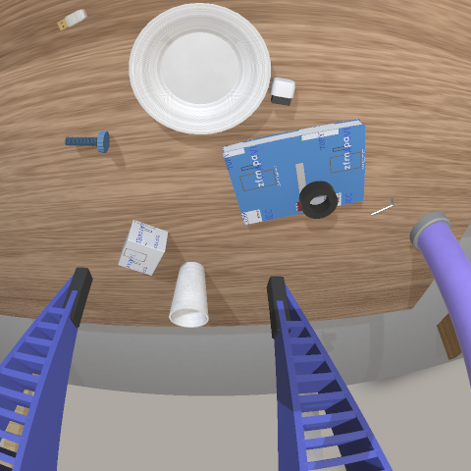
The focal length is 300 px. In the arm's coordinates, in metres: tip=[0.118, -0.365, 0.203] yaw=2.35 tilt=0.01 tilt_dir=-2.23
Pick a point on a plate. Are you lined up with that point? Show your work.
Plate: at (199, 69)
Spot straight below the gripper: (202, 80)
Error right in the picture ~ -0.003 m
Error up in the picture ~ 0.014 m
Picture right, in the arm's axes = (cos(yaw), sin(yaw)) = (cos(2.35), sin(2.35)) = (-0.703, 0.711)
Picture up, in the arm's axes = (-sin(yaw), cos(yaw)) = (-0.711, -0.703)
Move = error right * picture right + error up * picture up = -0.003 * (-0.703, 0.711) + 0.014 * (-0.711, -0.703) = (-0.008, -0.012) m
Goal = tip + move = (0.118, -0.365) + (-0.008, -0.012) = (0.110, -0.377) m
Length of the move = sqrt((-0.008)**2 + (-0.012)**2) = 0.014 m
Lined up (within 0.02 m)? 0.014 < 0.02, so yes
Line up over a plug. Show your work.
Plug: at (282, 90)
Spot straight below the gripper: (202, 80)
Error right in the picture ~ 0.091 m
Error up in the picture ~ -0.002 m
Picture right, in the arm's axes = (cos(yaw), sin(yaw)) = (cos(2.35), sin(2.35)) = (-0.703, 0.711)
Picture up, in the arm's axes = (-sin(yaw), cos(yaw)) = (-0.711, -0.703)
Move = error right * picture right + error up * picture up = 0.091 * (-0.703, 0.711) + (-0.002) * (-0.711, -0.703) = (-0.063, 0.066) m
Goal = tip + move = (0.118, -0.365) + (-0.063, 0.066) = (0.055, -0.299) m
Length of the move = sqrt((-0.063)**2 + 0.066**2) = 0.091 m
Lined up before the move (within 0.02 m)? 0.091 >= 0.02, so no
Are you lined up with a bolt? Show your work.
Bolt: at (99, 141)
Spot straight below the gripper: (202, 80)
Error right in the picture ~ -0.125 m
Error up in the picture ~ -0.070 m
Picture right, in the arm's axes = (cos(yaw), sin(yaw)) = (cos(2.35), sin(2.35)) = (-0.703, 0.711)
Picture up, in the arm's axes = (-sin(yaw), cos(yaw)) = (-0.711, -0.703)
Move = error right * picture right + error up * picture up = -0.125 * (-0.703, 0.711) + (-0.070) * (-0.711, -0.703) = (0.138, -0.040) m
Goal = tip + move = (0.118, -0.365) + (0.138, -0.040) = (0.256, -0.405) m
Length of the move = sqrt(0.138**2 + (-0.040)**2) = 0.144 m
Lined up (within 0.02 m)? 0.144 >= 0.02, so no
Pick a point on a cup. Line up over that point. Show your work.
Cup: at (189, 297)
Spot straight below the gripper: (202, 80)
Error right in the picture ~ -0.011 m
Error up in the picture ~ -0.315 m
Picture right, in the arm's axes = (cos(yaw), sin(yaw)) = (cos(2.35), sin(2.35)) = (-0.703, 0.711)
Picture up, in the arm's axes = (-sin(yaw), cos(yaw)) = (-0.711, -0.703)
Move = error right * picture right + error up * picture up = -0.011 * (-0.703, 0.711) + (-0.315) * (-0.711, -0.703) = (0.232, 0.214) m
Goal = tip + move = (0.118, -0.365) + (0.232, 0.214) = (0.350, -0.151) m
Length of the move = sqrt(0.232**2 + 0.214**2) = 0.316 m
Lined up before the move (within 0.02 m)? 0.316 >= 0.02, so no
